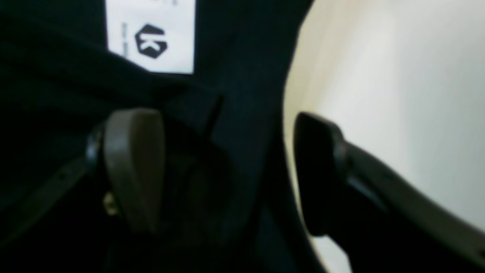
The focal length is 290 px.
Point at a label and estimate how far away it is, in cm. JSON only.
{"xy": [150, 21], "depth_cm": 11.1}
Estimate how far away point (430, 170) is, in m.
0.132
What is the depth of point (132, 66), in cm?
10.6
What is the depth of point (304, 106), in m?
0.127
